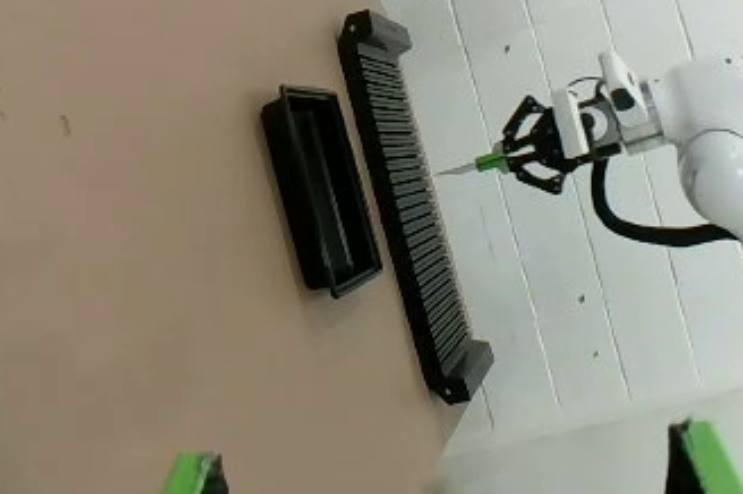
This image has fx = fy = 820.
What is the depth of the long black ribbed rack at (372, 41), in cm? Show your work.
Actual size ≈ 47.3 cm
Edge pixels: (365, 13), (465, 399)
Size in the image = √((465 - 365)² + (399 - 13)²) = 399 px
Distance = focal length × actual size / size in the image = 820 × 47.3 / 399 = 97.2 cm
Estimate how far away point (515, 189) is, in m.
2.120
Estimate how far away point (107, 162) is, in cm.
45.7
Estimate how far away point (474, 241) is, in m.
2.147
